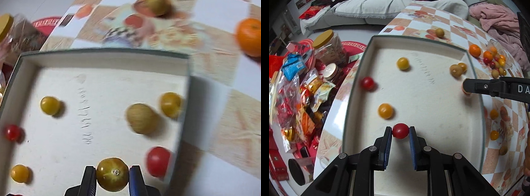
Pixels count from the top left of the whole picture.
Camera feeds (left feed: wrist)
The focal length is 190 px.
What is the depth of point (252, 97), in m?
0.136
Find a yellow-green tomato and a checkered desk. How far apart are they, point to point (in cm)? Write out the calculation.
Yellow-green tomato: pixel (113, 175), depth ≈ 11.4 cm
Checkered desk: pixel (233, 115), depth ≈ 14.2 cm
Offset in the image plane ≈ 11.3 cm
Depth offset = 14.2 - 11.4 = 2.8 cm
Distance = sqrt(offset in the image plane^2 + depth offset^2) = sqrt(11.3^2 + 2.8^2) = 11.6 cm
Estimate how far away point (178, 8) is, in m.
0.186
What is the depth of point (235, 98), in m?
0.143
